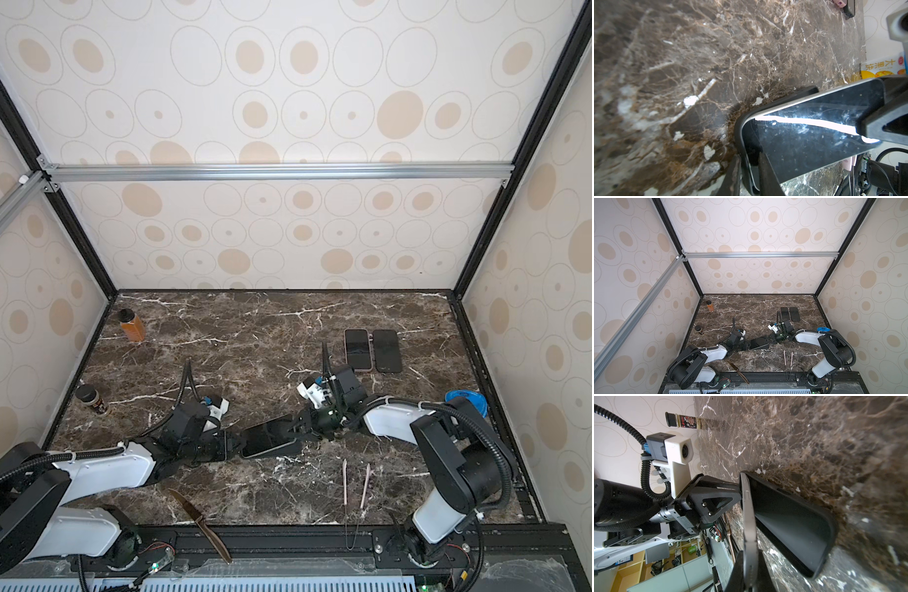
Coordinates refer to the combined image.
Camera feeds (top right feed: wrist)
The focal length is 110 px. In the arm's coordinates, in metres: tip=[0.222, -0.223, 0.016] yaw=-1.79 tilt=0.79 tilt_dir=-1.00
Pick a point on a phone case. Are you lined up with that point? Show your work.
Phone case: at (738, 129)
Going straight down, the gripper lands at: (748, 161)
Error right in the picture ≈ -0.010 m
Error up in the picture ≈ 0.027 m
Picture right, in the arm's axes = (cos(yaw), sin(yaw)) = (cos(-1.79), sin(-1.79)) = (-0.217, -0.976)
Picture up, in the arm's axes = (-sin(yaw), cos(yaw)) = (0.976, -0.217)
Move = error right * picture right + error up * picture up = -0.010 * (-0.217, -0.976) + 0.027 * (0.976, -0.217) = (0.029, 0.004) m
Target = tip + move = (0.222, -0.223) + (0.029, 0.004) = (0.251, -0.219) m
Length of the move = sqrt(0.029^2 + 0.004^2) = 0.029 m
Lined up (within 0.02 m)? 0.029 >= 0.02, so no
